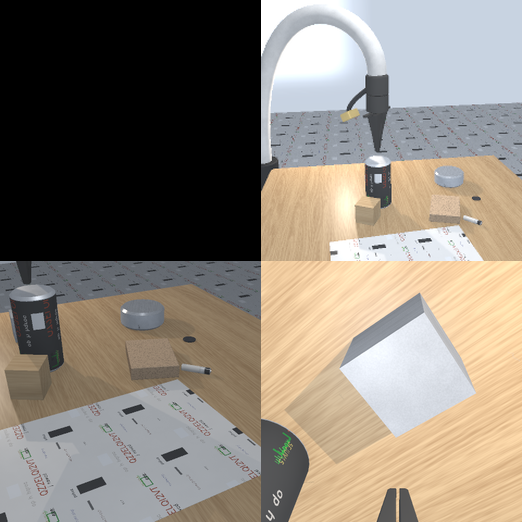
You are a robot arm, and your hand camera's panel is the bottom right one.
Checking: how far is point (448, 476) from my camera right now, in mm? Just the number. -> 236
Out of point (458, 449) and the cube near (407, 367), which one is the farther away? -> point (458, 449)
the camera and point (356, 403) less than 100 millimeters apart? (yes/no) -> no
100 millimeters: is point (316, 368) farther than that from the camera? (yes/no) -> yes
